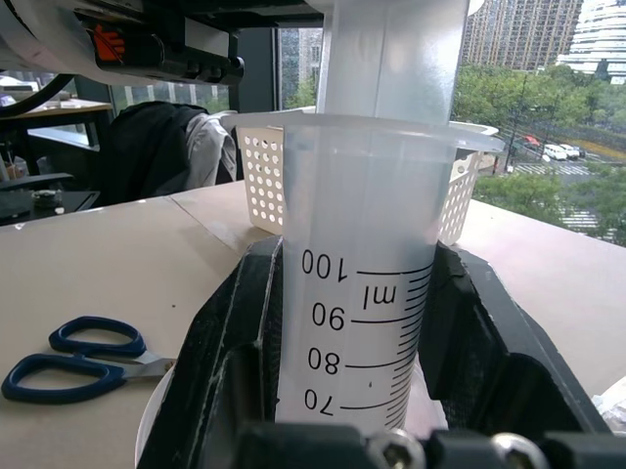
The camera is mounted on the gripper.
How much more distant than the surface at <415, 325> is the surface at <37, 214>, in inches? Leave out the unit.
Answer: 27.8
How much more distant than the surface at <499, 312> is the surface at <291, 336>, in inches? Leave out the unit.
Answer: 0.8
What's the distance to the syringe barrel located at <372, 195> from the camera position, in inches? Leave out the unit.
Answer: 2.9
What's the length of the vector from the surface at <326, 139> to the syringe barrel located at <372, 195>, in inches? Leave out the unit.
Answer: 0.6
